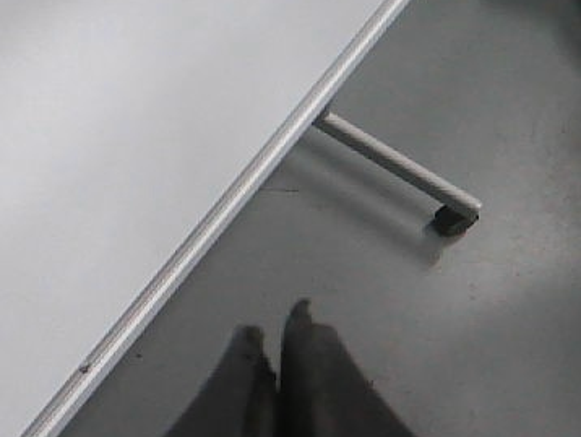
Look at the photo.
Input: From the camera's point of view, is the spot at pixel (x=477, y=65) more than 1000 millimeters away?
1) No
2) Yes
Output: 2
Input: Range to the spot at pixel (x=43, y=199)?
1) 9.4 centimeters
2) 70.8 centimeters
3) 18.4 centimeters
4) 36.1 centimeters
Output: 4
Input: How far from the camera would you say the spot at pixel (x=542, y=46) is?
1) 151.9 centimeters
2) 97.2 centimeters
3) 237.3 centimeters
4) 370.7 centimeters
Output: 1
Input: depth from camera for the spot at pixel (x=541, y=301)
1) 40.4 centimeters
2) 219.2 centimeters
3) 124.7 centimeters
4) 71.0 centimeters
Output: 3
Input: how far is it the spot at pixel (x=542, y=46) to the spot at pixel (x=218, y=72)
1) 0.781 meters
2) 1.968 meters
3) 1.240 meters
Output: 3
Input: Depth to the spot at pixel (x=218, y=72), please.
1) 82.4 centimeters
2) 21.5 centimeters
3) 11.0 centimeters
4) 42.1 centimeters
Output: 4
